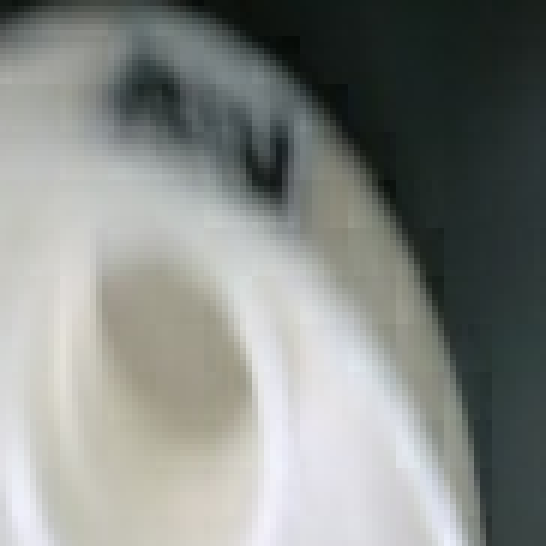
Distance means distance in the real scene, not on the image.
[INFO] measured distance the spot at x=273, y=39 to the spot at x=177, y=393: 32mm
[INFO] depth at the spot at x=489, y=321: 134mm
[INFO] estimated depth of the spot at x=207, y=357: 138mm
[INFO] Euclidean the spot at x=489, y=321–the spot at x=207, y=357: 41mm
